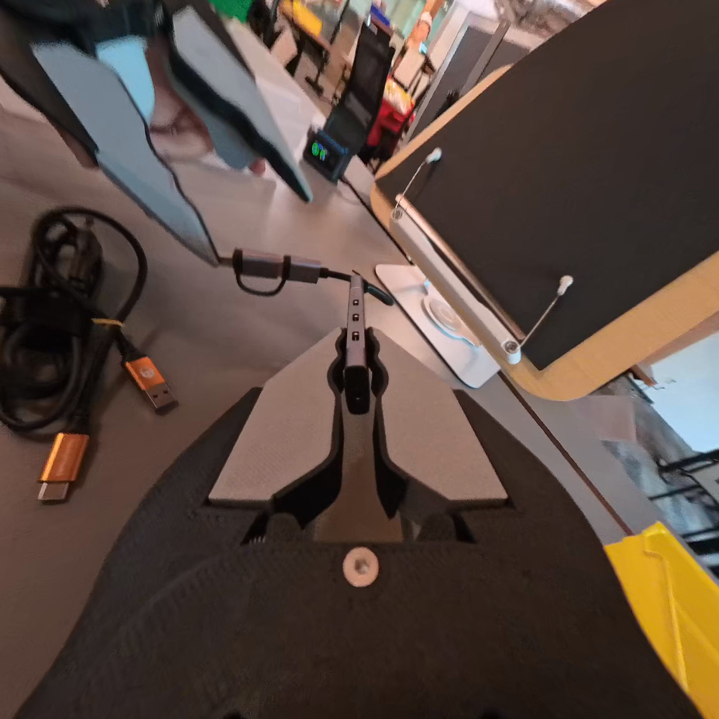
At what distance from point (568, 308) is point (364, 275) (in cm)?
24.2

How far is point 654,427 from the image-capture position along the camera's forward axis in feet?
14.10

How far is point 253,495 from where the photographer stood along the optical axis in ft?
0.21

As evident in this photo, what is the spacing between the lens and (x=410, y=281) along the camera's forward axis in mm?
488

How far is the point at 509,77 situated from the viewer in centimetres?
34.3

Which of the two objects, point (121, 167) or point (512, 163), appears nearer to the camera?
point (121, 167)

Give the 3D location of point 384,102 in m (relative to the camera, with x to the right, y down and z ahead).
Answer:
(0.188, -1.935, 2.273)

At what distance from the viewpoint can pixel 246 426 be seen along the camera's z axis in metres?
0.08

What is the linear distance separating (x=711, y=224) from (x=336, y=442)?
41.8 cm

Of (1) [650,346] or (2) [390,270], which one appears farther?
(2) [390,270]

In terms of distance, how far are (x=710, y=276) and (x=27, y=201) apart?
549 millimetres

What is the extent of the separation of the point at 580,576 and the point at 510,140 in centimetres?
41.9

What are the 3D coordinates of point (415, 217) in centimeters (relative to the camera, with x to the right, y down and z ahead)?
(6.5, -16.4, 34.7)

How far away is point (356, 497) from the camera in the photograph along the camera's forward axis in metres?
0.21

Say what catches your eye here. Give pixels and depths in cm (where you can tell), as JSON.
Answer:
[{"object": "slim grey hub", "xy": [355, 330], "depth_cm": 13.0}, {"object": "green display", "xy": [325, 153], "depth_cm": 53.9}, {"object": "coiled black cable", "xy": [50, 330]}]

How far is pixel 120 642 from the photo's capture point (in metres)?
0.04

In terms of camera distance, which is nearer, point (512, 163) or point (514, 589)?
point (514, 589)

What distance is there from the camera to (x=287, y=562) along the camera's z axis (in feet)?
0.17
